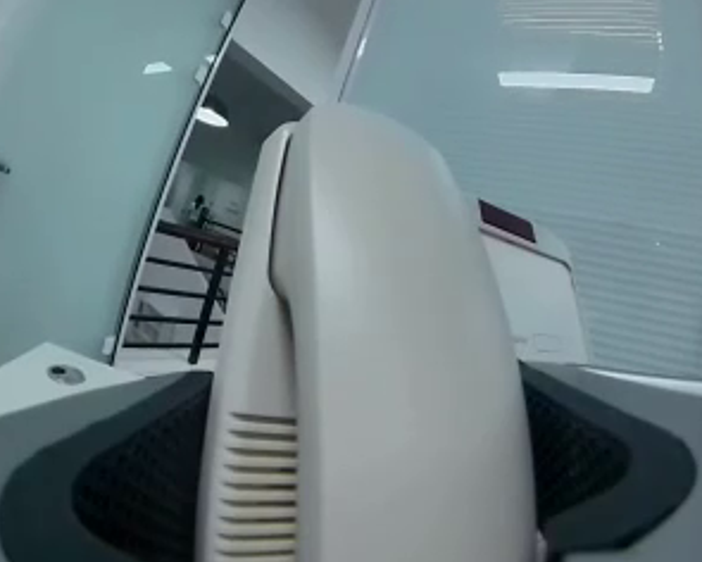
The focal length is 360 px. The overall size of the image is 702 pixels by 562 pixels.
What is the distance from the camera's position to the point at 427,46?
900 millimetres

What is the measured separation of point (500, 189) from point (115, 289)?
1622mm

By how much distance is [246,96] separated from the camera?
135.30 inches

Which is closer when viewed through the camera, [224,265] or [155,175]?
[155,175]

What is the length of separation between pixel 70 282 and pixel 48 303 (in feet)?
0.417

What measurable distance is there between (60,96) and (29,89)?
0.124m

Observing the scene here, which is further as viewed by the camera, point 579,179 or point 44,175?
point 44,175

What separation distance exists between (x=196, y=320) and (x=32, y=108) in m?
1.581

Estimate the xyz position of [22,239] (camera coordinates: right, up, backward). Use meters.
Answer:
(-1.266, 0.082, -1.110)

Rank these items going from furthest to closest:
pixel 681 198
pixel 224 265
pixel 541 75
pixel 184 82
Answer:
1. pixel 224 265
2. pixel 184 82
3. pixel 541 75
4. pixel 681 198

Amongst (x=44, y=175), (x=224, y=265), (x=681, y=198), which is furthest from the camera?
(x=224, y=265)

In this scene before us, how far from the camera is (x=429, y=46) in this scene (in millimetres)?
896

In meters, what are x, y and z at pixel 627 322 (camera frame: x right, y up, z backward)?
(0.562, -0.115, -0.651)

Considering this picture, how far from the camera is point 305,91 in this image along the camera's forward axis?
235.2 cm

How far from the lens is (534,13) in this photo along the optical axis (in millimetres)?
735

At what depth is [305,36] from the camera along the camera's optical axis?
7.124 ft

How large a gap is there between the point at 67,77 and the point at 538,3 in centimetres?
169.0

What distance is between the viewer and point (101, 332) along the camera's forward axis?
1.503 metres

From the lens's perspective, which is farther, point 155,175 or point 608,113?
point 155,175

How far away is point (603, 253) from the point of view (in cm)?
67.7

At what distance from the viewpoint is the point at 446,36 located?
870mm

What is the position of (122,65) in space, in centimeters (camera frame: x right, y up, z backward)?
(-98.7, 85.2, -116.9)

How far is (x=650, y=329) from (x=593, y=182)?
0.338 m
